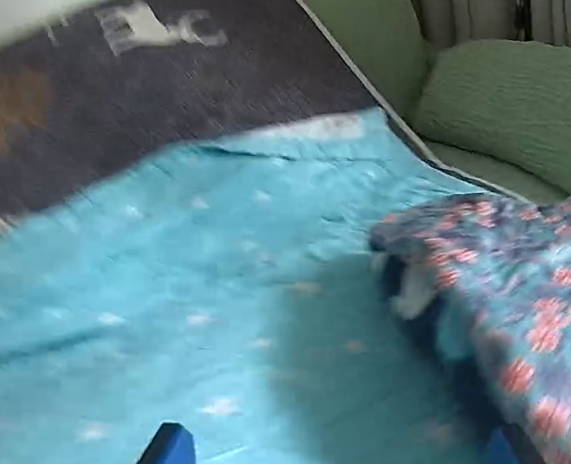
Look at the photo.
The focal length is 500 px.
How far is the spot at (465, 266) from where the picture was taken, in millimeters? I'd estimate 309 mm.
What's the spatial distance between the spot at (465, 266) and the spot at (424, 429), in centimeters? They're about 11.5 cm apart.
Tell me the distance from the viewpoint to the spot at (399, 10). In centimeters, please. Somewhere near 118.2 cm.
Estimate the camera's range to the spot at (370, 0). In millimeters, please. Close to 1149 mm.
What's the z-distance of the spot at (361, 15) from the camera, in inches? It's 44.5 in away.
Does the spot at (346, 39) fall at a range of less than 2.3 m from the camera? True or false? true
